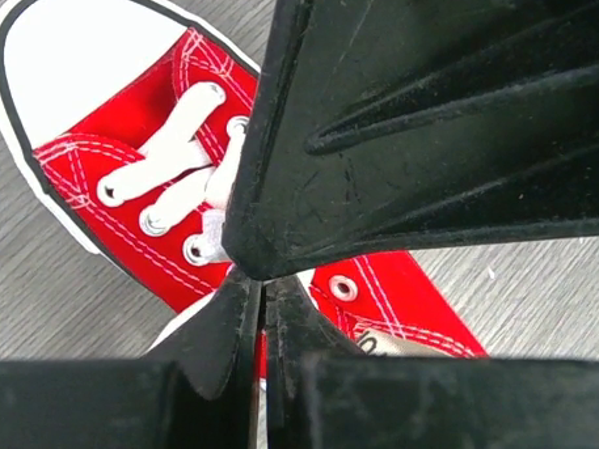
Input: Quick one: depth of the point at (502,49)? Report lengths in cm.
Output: 7.2 cm.
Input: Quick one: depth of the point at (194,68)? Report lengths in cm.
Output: 18.7 cm.
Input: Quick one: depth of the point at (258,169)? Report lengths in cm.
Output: 8.9 cm.
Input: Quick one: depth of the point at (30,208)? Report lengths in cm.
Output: 20.7 cm.
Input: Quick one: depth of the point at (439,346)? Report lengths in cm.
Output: 17.7 cm.
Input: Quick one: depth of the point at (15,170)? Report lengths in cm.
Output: 20.7 cm.
